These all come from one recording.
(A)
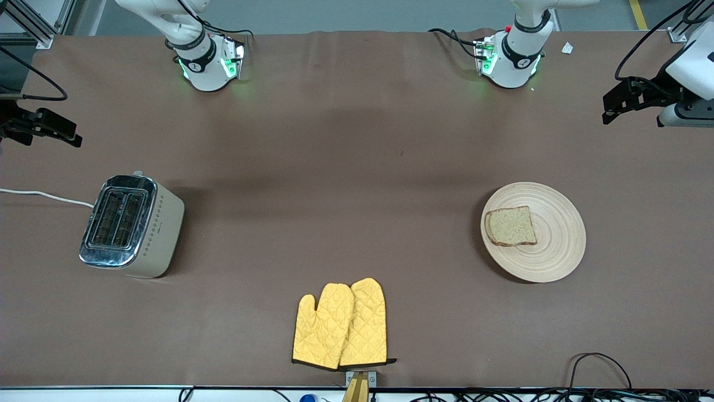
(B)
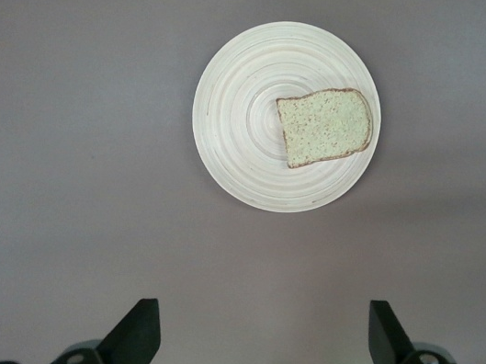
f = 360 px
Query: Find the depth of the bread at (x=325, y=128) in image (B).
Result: The distance between the lens and the bread at (x=325, y=128) in image (B) is 57.3 centimetres.
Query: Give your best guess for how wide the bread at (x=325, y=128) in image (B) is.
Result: The bread at (x=325, y=128) in image (B) measures 14.4 centimetres across.
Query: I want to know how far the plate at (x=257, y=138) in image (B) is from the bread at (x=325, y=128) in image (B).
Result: The plate at (x=257, y=138) in image (B) and the bread at (x=325, y=128) in image (B) sit about 11.8 centimetres from each other.
